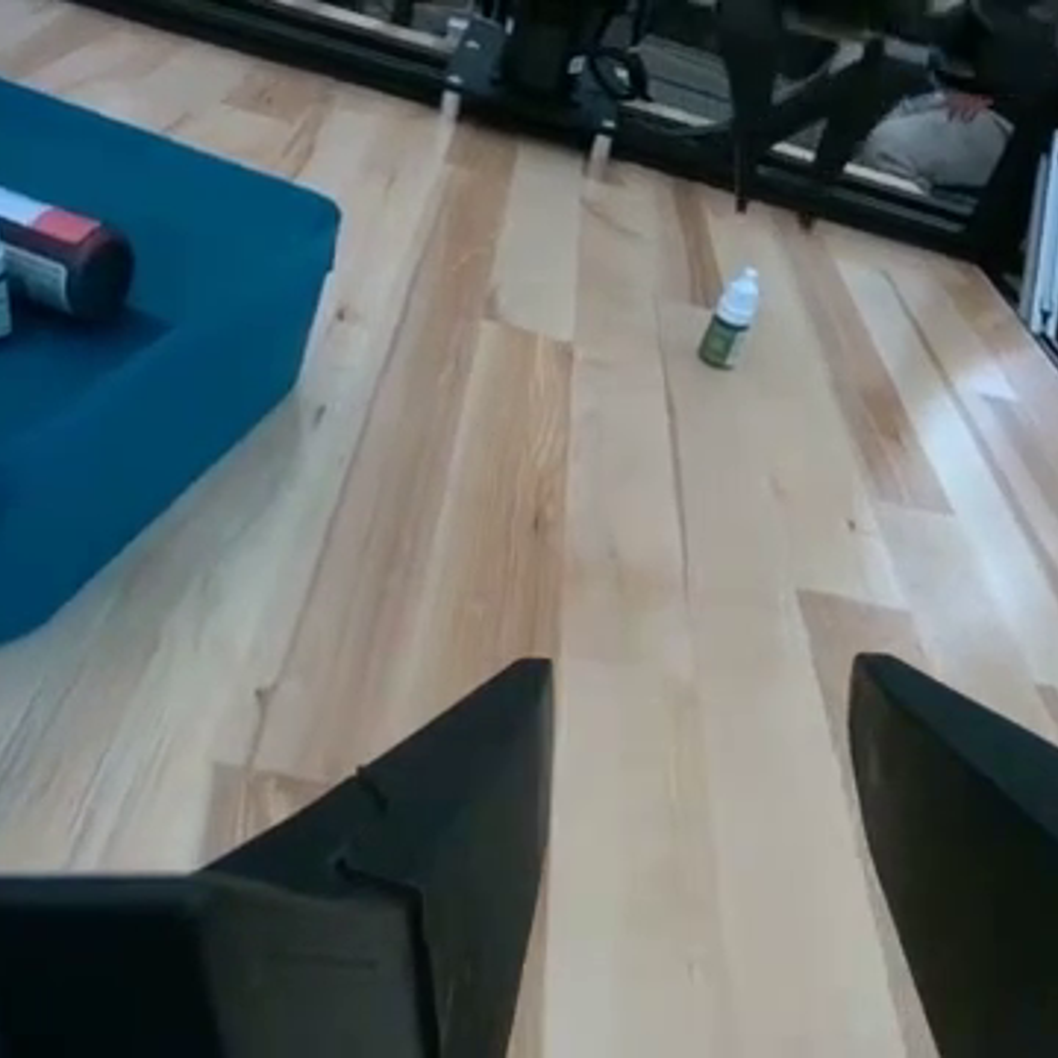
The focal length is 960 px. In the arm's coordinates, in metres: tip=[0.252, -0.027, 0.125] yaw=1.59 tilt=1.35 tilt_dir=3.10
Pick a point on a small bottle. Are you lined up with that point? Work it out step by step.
Small bottle: pixel (718, 351)
Spot straight below the gripper: below the picture
Error right in the picture ≈ 0.061 m
Error up in the picture ≈ 0.364 m
Picture right, in the arm's axes = (cos(yaw), sin(yaw)) = (cos(1.59), sin(1.59)) = (-0.019, 1.000)
Picture up, in the arm's axes = (-sin(yaw), cos(yaw)) = (-1.000, -0.019)
Move = error right × picture right + error up × picture up = 0.061 × (-0.019, 1.000) + 0.364 × (-1.000, -0.019) = (-0.365, 0.054) m
Target = tip + move = (0.252, -0.027) + (-0.365, 0.054) = (-0.113, 0.027) m
Length of the move = √((-0.365)² + 0.054²) = 0.369 m
Lined up (within 0.02 m)? 0.369 ≥ 0.02, so no
